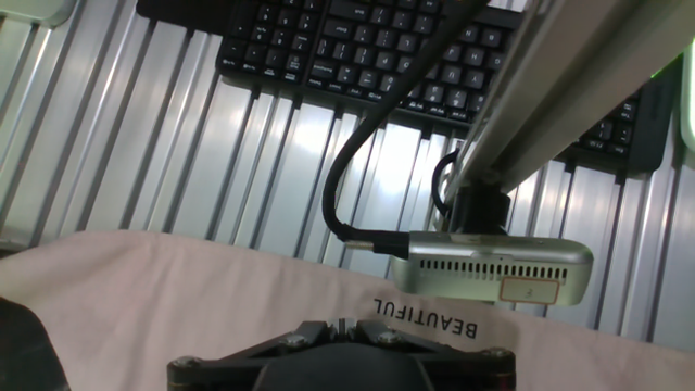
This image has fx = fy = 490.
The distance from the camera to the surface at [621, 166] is 38 centimeters.
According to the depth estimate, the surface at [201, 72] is 46 centimeters from the camera.
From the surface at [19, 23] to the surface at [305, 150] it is 32 centimeters.
